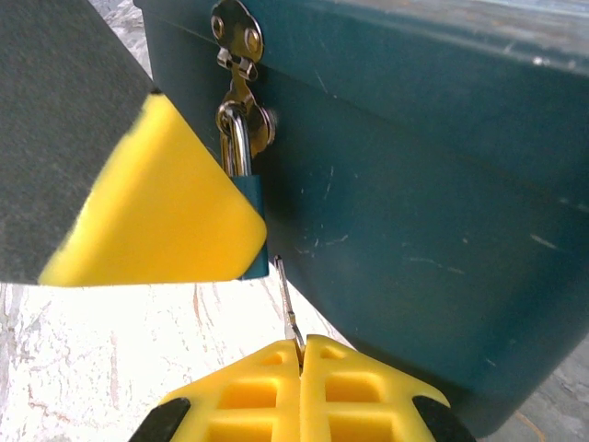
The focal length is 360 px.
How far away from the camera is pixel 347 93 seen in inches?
2.53

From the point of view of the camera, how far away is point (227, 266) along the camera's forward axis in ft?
0.260

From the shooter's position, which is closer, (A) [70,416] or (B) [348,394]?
(B) [348,394]

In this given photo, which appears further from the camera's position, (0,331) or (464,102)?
(0,331)

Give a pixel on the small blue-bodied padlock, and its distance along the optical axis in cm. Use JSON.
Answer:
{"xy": [257, 204], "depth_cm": 8.2}

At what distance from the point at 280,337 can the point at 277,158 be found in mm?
106

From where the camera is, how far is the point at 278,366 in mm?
76

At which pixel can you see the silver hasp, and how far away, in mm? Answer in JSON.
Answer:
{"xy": [237, 38], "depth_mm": 81}

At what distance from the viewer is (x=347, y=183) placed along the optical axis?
0.076 metres

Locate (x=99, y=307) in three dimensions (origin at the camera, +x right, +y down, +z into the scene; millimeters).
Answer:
(-124, 54, 226)

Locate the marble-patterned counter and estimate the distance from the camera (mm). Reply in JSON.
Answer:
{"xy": [84, 360], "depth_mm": 209}

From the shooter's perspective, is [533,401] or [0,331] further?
[0,331]

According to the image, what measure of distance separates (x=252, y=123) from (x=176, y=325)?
14.4 centimetres

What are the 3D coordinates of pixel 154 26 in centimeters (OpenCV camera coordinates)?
(-4.9, -6.8, 12.4)

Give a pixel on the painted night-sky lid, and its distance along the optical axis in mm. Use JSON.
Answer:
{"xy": [414, 184], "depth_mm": 63}

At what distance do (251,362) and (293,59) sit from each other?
2.52 inches

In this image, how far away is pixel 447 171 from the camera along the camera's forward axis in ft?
0.189

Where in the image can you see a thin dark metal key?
(287, 298)

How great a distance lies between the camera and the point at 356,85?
2.44 inches

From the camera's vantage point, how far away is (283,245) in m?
0.110

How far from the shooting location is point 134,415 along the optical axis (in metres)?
0.179

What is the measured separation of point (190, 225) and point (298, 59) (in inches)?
1.52
